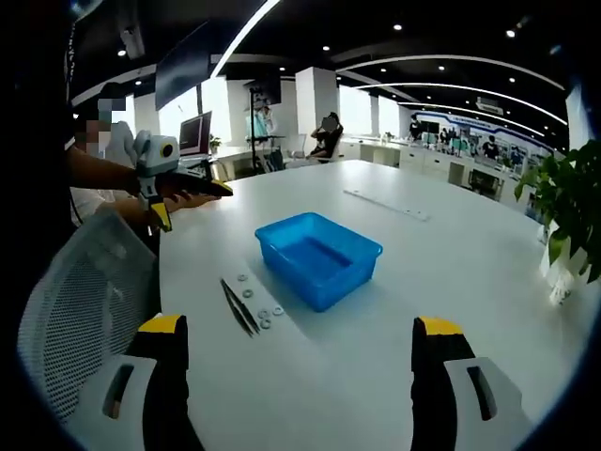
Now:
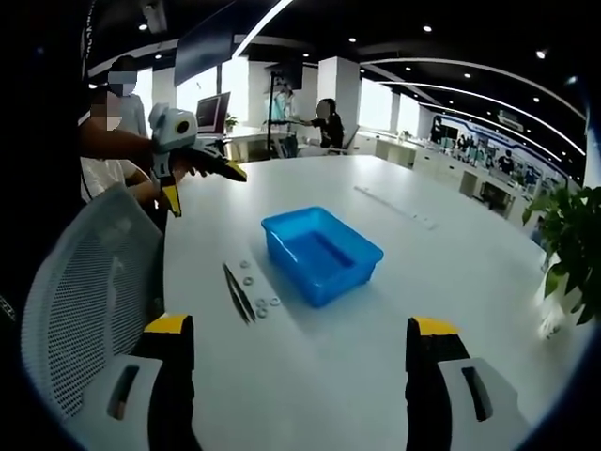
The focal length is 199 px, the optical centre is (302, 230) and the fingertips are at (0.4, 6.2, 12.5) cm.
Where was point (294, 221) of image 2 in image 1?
[288, 228]
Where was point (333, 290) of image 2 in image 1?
[335, 292]
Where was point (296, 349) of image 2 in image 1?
[303, 357]
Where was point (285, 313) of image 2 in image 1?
[289, 321]
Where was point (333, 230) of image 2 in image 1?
[329, 233]
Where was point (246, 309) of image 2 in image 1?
[248, 321]
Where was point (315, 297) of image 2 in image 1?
[316, 300]
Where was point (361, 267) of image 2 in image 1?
[361, 264]
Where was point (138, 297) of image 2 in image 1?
[135, 320]
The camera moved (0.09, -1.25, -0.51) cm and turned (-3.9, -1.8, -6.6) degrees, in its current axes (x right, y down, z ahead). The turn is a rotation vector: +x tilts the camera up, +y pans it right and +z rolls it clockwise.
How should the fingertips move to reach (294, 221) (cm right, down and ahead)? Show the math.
In image 1: (288, 228)
Lens distortion: small
Without the rotation = (288, 228) rotated by (3.9, 1.8, 6.6) degrees = (295, 213)
Disparity in y = 213 − 221 = -8 px, too small to triangulate
Depth by eye ≈ 35.7 cm
Right of the camera = (x − centre x) × depth / focal length = (294 − 302) × 35.7 / 199 = -1.4 cm
Down from the camera = (y − centre y) × depth / focal length = (221 − 230) × 35.7 / 199 = -1.6 cm
Offset = (right, down, depth) − fingertips = (-1.4, -1.6, 35.7) − (0.4, 6.2, 12.5) = (-1.8, -7.8, 23.2) cm
Would closing now pinch that exact spot? no
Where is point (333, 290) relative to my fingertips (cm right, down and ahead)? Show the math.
In image 1: (335, 292)
Lens distortion: small
Without the rotation = (335, 292) rotated by (3.9, 1.8, 6.6) degrees = (334, 281)
Disparity in y = 281 − 290 = -9 px, too small to triangulate
Depth by eye ≈ 23.8 cm
Right of the camera ≈ 3.8 cm
Down from the camera ≈ 7.5 cm
Offset = (right, down, depth) − fingertips = (3.8, 7.5, 23.8) − (0.4, 6.2, 12.5) = (3.4, 1.3, 11.3) cm
Would closing now pinch that exact spot? no
